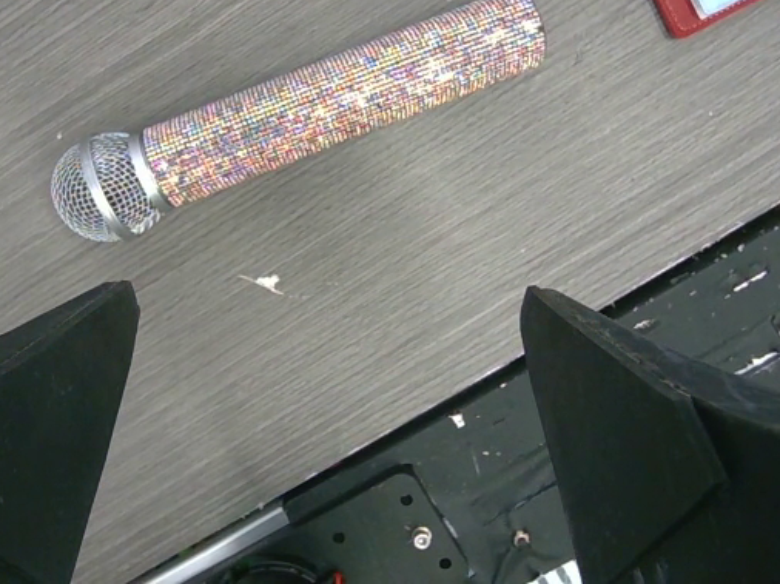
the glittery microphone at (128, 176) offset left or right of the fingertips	left: 87 mm
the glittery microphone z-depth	287 mm
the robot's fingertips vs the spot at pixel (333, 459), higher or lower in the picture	higher
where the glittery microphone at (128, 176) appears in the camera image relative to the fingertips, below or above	above
